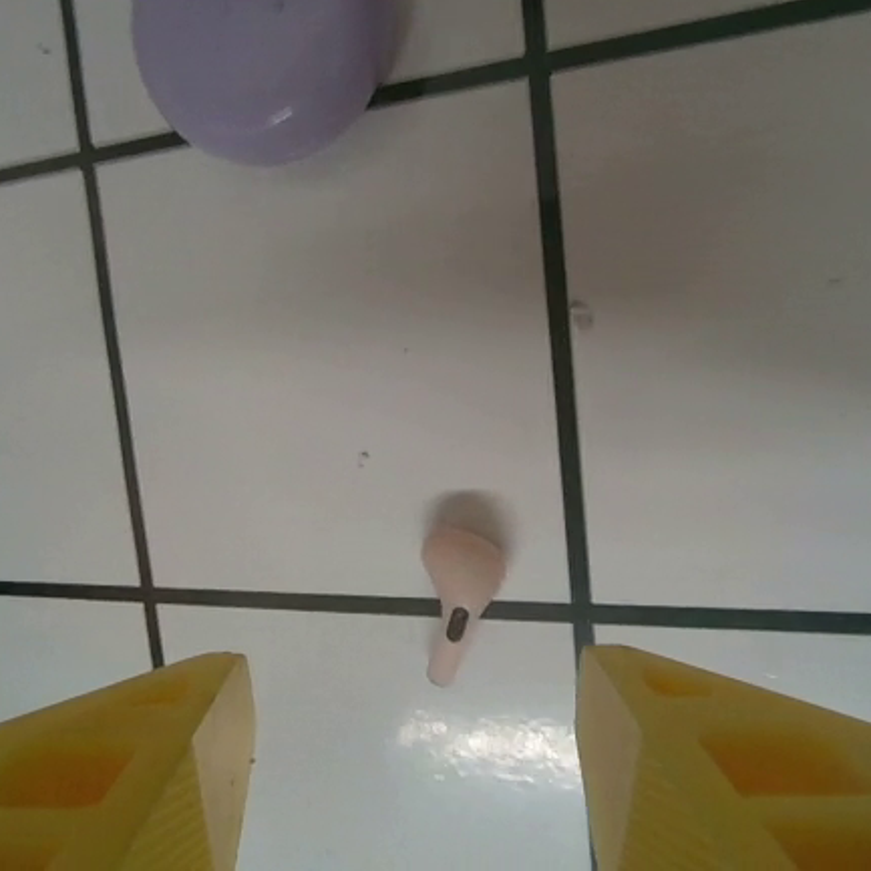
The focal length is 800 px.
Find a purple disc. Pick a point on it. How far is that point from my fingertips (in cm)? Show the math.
Where the fingertips would meet: at (413, 689), depth ≈ 9.3 cm
Purple disc: at (266, 27), depth ≈ 13.7 cm
Forward = object depth − fingertip depth = 13.7 − 9.3 = 4.4 cm
Right of the fingertips ≈ -2.4 cm
Down from the fingertips ≈ -9.8 cm
Distance = √(forward² + right² + down²) = √(4.4² + (-2.4)² + (-9.8)²) = 11.0 cm
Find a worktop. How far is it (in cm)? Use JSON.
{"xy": [296, 349], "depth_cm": 16.3}
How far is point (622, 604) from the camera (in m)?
0.146
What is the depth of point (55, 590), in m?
0.196
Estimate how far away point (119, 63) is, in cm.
16.8
